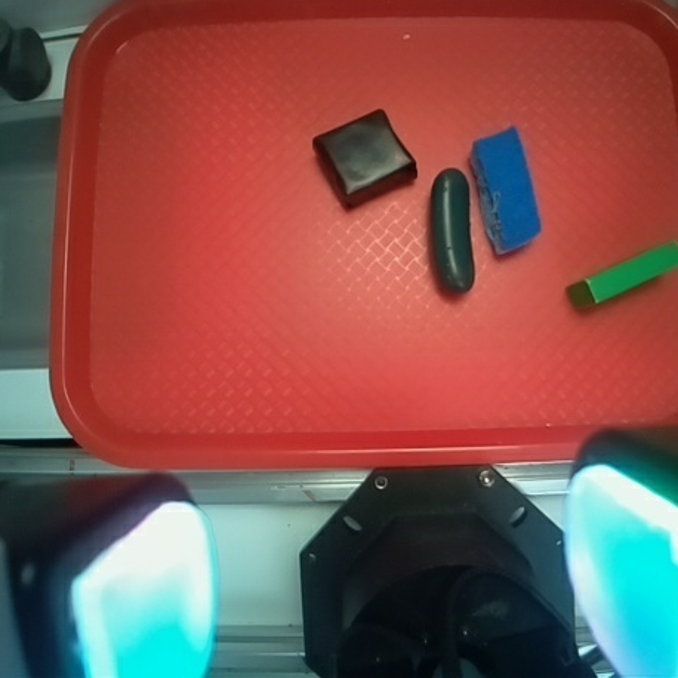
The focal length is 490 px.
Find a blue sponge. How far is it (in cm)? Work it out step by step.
Location: (507, 191)
Edges: (492, 135), (519, 248)
Span in the image = √((519 − 492)² + (248 − 135)²) = 116 px
Actual span ≈ 7.1 cm
Depth = focal length × actual span ÷ span in the image = 490 × 7.1 ÷ 116 = 30.0 cm
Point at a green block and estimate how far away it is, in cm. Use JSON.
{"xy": [625, 277], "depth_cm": 27.7}
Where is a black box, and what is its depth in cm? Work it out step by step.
Location: (363, 154)
Edges: (327, 176), (398, 141)
Span in the image = √((398 − 327)² + (176 − 141)²) = 79 px
Actual span ≈ 4.8 cm
Depth = focal length × actual span ÷ span in the image = 490 × 4.8 ÷ 79 = 29.8 cm
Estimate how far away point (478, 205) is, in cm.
30.3
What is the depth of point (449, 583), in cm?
20.2
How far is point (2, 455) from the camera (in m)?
0.29
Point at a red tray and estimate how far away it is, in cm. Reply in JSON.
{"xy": [212, 353], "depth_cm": 29.2}
